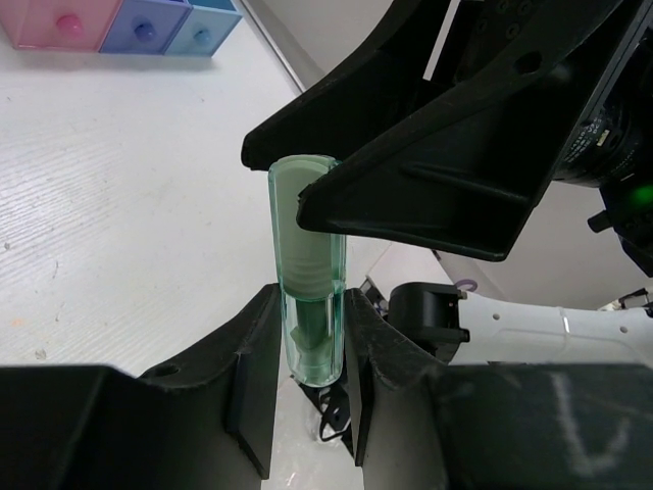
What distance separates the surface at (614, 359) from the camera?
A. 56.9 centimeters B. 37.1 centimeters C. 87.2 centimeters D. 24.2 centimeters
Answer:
B. 37.1 centimeters
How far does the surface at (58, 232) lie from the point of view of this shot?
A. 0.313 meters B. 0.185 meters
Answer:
A. 0.313 meters
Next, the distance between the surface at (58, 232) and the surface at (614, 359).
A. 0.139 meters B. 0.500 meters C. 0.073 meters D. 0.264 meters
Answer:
B. 0.500 meters
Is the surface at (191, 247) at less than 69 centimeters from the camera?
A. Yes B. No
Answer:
A. Yes
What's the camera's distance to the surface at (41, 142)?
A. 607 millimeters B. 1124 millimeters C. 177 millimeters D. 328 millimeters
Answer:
D. 328 millimeters
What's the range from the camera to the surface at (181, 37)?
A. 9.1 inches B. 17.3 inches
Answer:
B. 17.3 inches
